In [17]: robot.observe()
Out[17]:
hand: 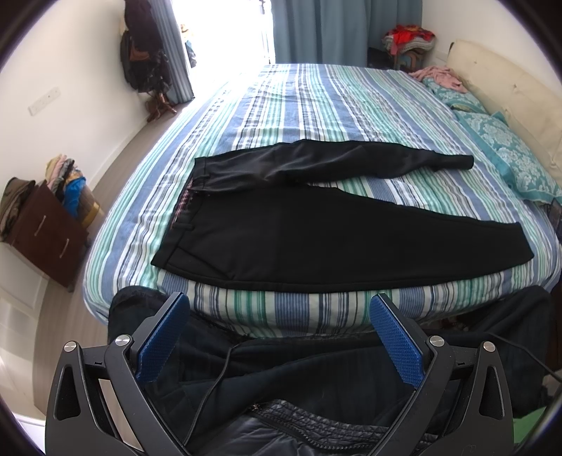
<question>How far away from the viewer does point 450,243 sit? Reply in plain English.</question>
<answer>I'd say 342 mm.</answer>
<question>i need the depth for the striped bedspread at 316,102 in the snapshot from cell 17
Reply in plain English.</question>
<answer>It's 795 mm away.</answer>
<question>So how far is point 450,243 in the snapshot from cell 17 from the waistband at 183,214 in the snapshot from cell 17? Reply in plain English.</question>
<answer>569 mm or so.</answer>
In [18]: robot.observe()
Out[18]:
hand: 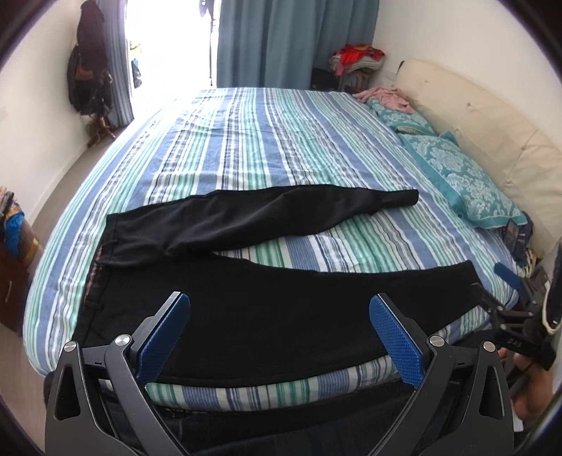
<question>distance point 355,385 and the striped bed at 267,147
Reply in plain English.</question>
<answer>It comes to 747 mm.</answer>
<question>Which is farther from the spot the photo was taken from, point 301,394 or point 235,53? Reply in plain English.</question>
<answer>Point 235,53 is the farther one.</answer>
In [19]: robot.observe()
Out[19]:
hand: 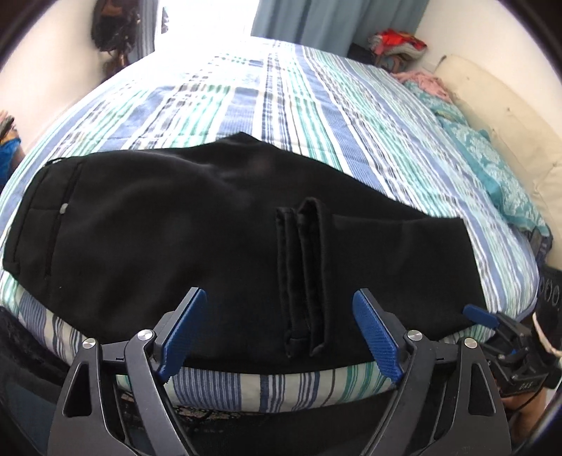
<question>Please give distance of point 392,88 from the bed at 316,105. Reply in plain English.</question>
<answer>Best guess: 947 mm.</answer>
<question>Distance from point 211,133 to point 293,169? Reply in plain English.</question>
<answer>It's about 161 mm.</answer>
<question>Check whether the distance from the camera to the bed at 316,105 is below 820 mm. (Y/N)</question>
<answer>Y</answer>
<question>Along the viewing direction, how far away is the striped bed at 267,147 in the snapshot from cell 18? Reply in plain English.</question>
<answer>That's 742 mm.</answer>
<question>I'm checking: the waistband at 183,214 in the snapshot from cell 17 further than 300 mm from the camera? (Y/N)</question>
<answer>Y</answer>
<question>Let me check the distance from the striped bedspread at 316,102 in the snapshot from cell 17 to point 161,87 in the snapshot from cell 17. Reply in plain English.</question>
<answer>My estimate is 1974 mm.</answer>
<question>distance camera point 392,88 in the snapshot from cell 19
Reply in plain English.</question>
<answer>Estimated at 958 mm.</answer>
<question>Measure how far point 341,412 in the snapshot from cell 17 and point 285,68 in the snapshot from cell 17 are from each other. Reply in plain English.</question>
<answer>Estimated: 1760 mm.</answer>
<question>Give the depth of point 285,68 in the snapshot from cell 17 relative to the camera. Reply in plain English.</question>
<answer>Point 285,68 in the snapshot from cell 17 sits about 1243 mm away.</answer>
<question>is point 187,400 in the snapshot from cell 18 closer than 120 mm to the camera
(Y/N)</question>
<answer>N</answer>
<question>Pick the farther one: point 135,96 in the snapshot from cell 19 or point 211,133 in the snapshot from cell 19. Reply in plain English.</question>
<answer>point 135,96 in the snapshot from cell 19</answer>
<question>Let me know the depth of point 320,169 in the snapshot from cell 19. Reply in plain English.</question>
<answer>Looks like 262 mm.</answer>
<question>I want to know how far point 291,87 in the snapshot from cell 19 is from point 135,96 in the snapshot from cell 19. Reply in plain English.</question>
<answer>I get 427 mm.</answer>
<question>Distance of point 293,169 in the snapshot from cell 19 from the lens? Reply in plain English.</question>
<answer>About 262 mm.</answer>
